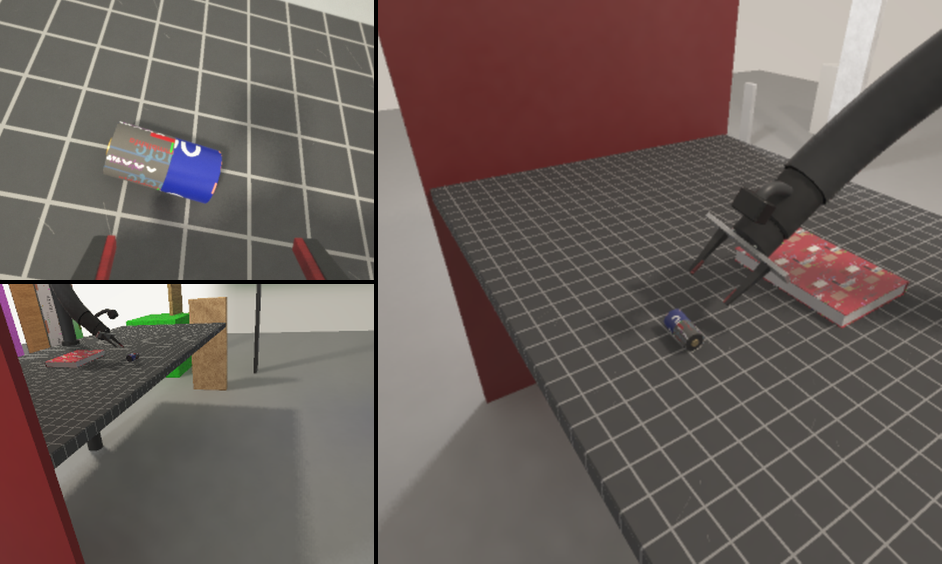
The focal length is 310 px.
- Does the battery at pixel (x=162, y=162) sit beyond the 100 mm mark from the camera? Yes or no?
= Yes.
- Give me the depth of the spot at (x=355, y=221). I need it in millimetres. Just the number.
= 177
- Measure the spot at (x=355, y=221) to the battery at pixel (x=162, y=162), straight line. I need it in millimetres. Just the number.
= 115
